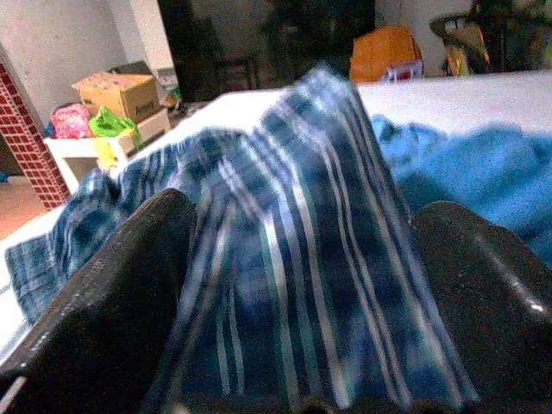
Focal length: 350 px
range to the surface at (461, 139):
20.4 centimeters
closest between the surface at (327, 233) and the surface at (360, 116):
the surface at (327, 233)
the surface at (115, 282) camera depth:
6.2 centimeters
